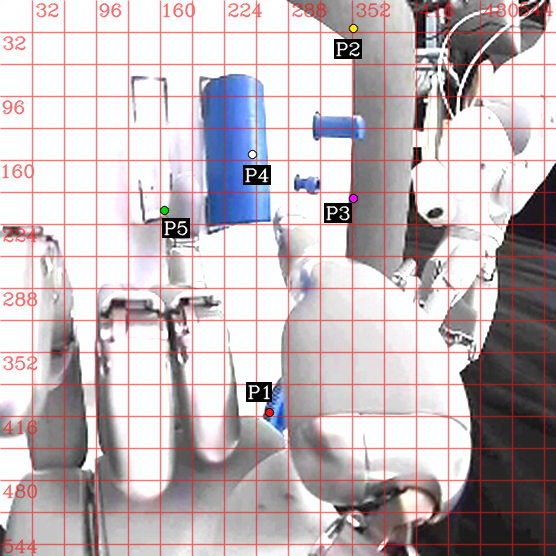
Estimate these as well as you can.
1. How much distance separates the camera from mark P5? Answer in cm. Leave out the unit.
12.9
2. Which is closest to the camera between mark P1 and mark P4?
mark P4
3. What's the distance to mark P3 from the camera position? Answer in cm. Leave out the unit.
35.2
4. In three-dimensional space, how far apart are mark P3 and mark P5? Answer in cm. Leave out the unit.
27.6
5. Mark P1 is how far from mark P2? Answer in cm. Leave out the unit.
36.2
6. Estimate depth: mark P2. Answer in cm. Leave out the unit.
28.6
